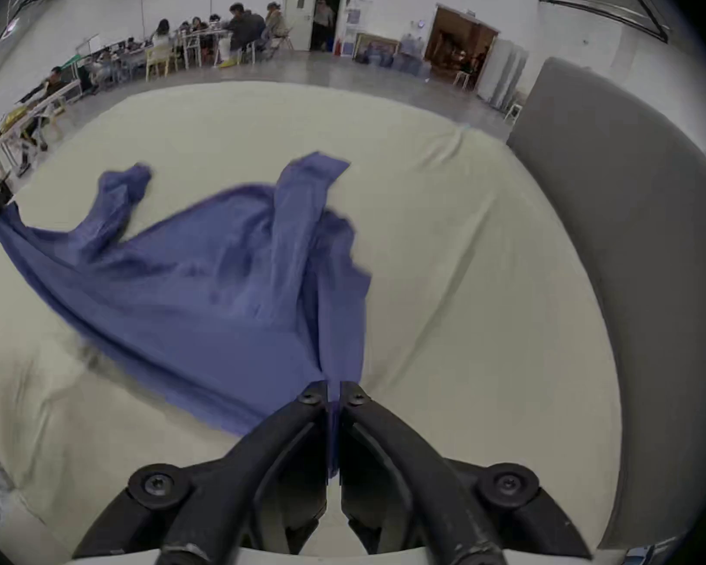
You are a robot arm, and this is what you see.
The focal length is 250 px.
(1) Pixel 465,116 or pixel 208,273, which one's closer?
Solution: Pixel 208,273
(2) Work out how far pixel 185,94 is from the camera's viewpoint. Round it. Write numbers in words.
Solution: Sixty-four centimetres
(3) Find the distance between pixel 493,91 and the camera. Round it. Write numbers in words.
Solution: Three hundred ninety-three centimetres
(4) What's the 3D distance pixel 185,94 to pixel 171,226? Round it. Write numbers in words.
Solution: Eighty-six centimetres
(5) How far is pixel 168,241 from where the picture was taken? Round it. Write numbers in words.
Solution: Twenty-eight centimetres
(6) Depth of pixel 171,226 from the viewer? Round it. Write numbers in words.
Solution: Twenty-nine centimetres
